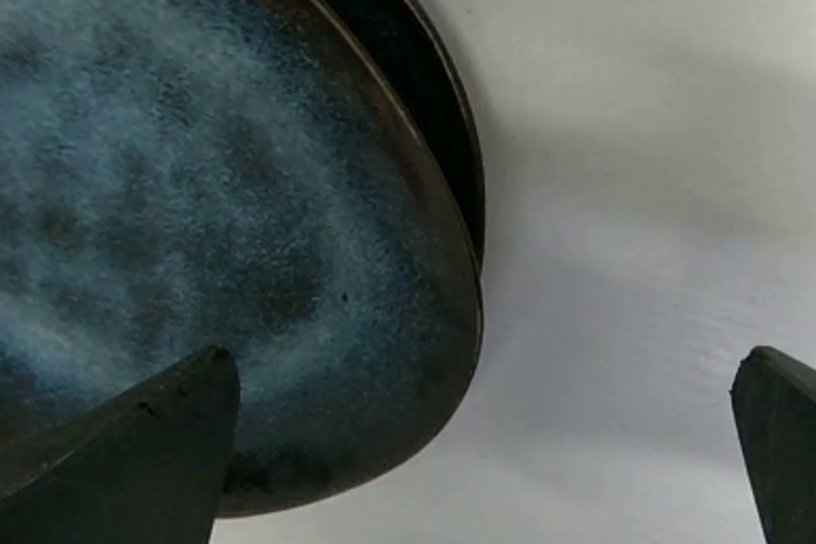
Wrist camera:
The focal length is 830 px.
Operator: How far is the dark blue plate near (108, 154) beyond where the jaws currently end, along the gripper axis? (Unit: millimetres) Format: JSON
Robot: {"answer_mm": 73}
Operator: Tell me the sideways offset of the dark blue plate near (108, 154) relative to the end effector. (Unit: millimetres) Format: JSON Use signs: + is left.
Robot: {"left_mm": 95}
